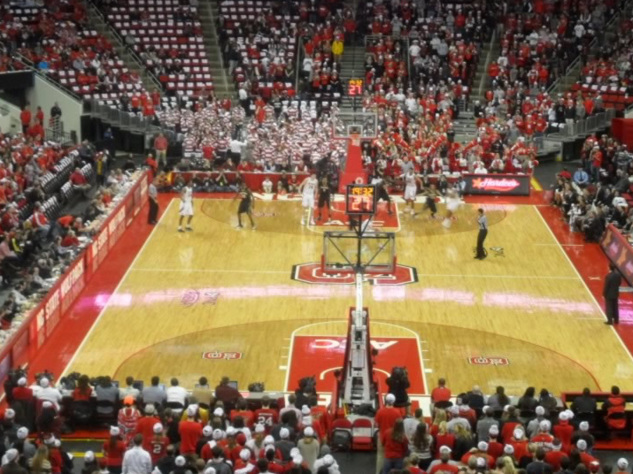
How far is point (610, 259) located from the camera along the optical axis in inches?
1227

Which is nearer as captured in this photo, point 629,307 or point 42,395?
point 42,395

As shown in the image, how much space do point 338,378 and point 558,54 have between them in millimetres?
29149

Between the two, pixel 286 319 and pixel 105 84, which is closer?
pixel 286 319

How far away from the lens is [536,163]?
134ft

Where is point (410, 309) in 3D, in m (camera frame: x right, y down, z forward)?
(2.11, 1.62, 27.13)

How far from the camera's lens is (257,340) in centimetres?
2490

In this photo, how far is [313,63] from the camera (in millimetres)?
46636

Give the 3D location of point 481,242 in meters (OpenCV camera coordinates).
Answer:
(4.22, 0.15, 30.97)

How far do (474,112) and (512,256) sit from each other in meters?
14.0

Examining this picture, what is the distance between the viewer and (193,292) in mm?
28167

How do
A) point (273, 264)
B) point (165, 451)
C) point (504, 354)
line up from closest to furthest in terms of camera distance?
point (165, 451) → point (504, 354) → point (273, 264)

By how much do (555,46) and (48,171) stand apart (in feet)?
72.9

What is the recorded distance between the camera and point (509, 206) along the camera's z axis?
123ft

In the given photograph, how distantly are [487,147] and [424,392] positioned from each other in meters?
19.5

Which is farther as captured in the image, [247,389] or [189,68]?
[189,68]

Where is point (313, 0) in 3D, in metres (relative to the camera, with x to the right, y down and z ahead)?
(-0.11, -9.90, 50.70)

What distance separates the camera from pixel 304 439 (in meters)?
15.7

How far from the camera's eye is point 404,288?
28717mm

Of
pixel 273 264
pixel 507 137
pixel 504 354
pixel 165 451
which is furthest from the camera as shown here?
pixel 507 137

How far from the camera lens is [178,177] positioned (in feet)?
126

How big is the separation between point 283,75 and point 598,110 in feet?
39.0

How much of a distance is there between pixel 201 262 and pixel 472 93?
779 inches
